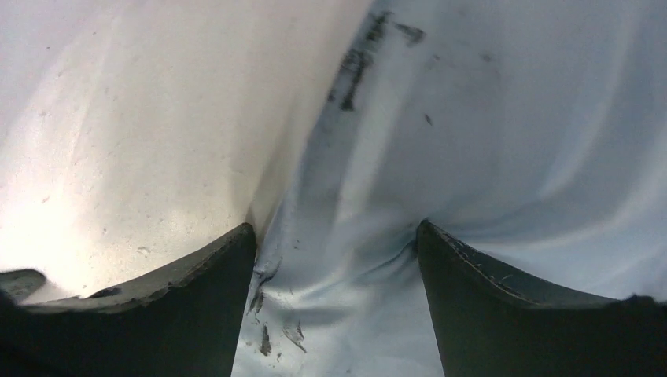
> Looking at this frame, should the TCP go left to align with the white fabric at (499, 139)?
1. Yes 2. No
2. No
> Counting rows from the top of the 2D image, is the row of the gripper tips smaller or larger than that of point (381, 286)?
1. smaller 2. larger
1. smaller
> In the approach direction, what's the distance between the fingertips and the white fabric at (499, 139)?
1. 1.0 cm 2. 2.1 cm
2. 2.1 cm
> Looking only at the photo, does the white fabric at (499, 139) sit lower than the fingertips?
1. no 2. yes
1. no
